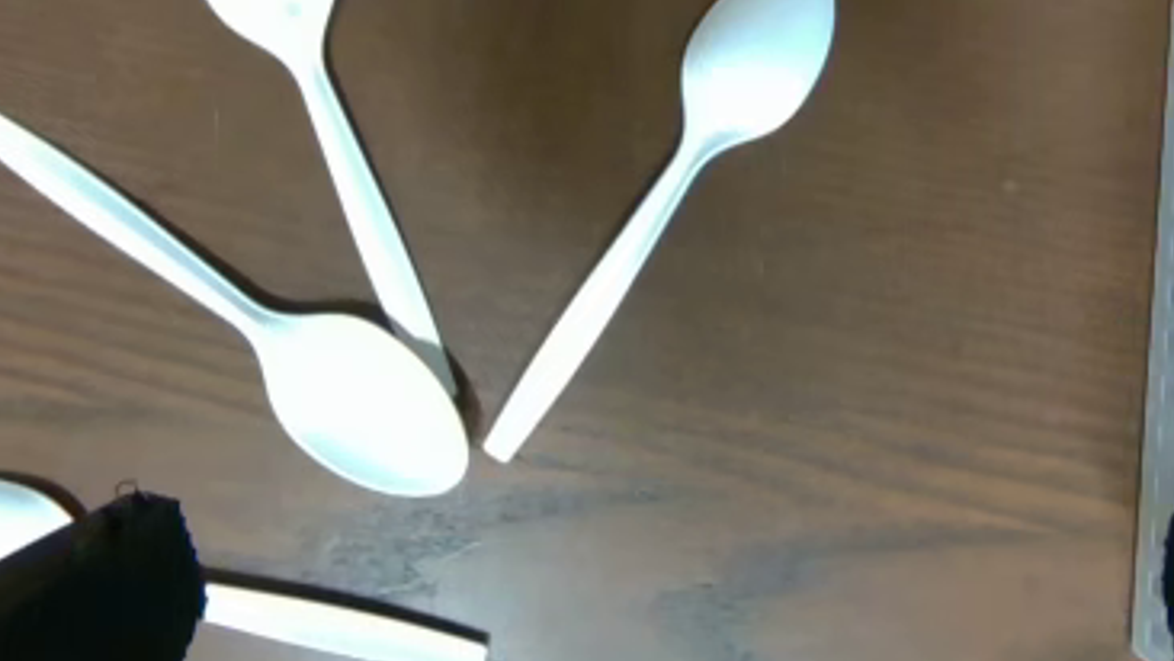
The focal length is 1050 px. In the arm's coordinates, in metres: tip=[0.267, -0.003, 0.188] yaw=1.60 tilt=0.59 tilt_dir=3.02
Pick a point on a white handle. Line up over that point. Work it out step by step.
White handle: pixel (59, 178)
Going straight down, the gripper lands at: (594, 390)
Error right in the picture: about -0.148 m
Error up in the picture: about 0.057 m
Picture right, in the arm's axes = (cos(yaw), sin(yaw)) = (cos(1.60), sin(1.60)) = (-0.029, 1.000)
Picture up, in the arm's axes = (-sin(yaw), cos(yaw)) = (-1.000, -0.029)
Move = error right * picture right + error up * picture up = -0.148 * (-0.029, 1.000) + 0.057 * (-1.000, -0.029) = (-0.053, -0.150) m
Target = tip + move = (0.267, -0.003) + (-0.053, -0.150) = (0.214, -0.153) m
Distance to move = sqrt((-0.053)^2 + (-0.150)^2) = 0.159 m
Lined up before the move (within 0.02 m)? 0.159 >= 0.02, so no
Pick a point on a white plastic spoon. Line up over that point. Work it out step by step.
White plastic spoon: pixel (758, 52)
Going straight down, the gripper lands at: (594, 390)
Error right in the picture: about 0.046 m
Error up in the picture: about 0.097 m
Picture right, in the arm's axes = (cos(yaw), sin(yaw)) = (cos(1.60), sin(1.60)) = (-0.029, 1.000)
Picture up, in the arm's axes = (-sin(yaw), cos(yaw)) = (-1.000, -0.029)
Move = error right * picture right + error up * picture up = 0.046 * (-0.029, 1.000) + 0.097 * (-1.000, -0.029) = (-0.098, 0.043) m
Target = tip + move = (0.267, -0.003) + (-0.098, 0.043) = (0.169, 0.040) m
Distance to move = sqrt((-0.098)^2 + 0.043^2) = 0.107 m
Lined up before the move (within 0.02 m)? 0.107 >= 0.02, so no
